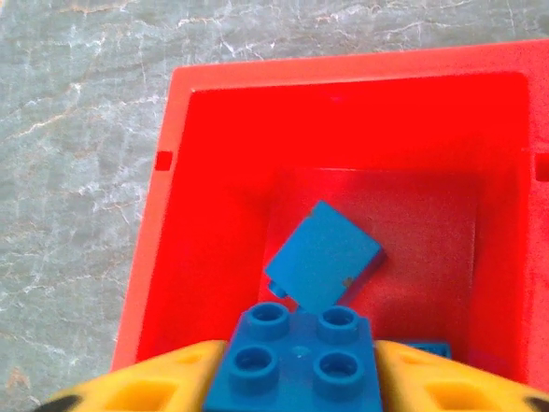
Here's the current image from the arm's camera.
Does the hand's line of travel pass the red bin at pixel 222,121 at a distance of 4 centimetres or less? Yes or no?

no

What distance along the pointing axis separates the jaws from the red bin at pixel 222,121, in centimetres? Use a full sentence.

For the fingertips to be even with the red bin at pixel 222,121, the arm must advance 6.7 centimetres.

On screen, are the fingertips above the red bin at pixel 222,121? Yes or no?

No.

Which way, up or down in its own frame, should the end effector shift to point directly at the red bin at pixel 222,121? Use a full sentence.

For pointing at the red bin at pixel 222,121, the required vertical shift in the end effector's frame is up.

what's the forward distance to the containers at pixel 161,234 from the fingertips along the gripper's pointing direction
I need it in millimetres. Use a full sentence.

The containers at pixel 161,234 lies ahead of the gripper tips, along the gripper axis, by 36 millimetres.

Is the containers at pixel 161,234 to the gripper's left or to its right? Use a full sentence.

Compared with the jaws, the containers at pixel 161,234 is off to the left.

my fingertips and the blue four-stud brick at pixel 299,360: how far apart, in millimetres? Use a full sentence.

From the fingertips, the distance to the blue four-stud brick at pixel 299,360 comes to 17 millimetres.

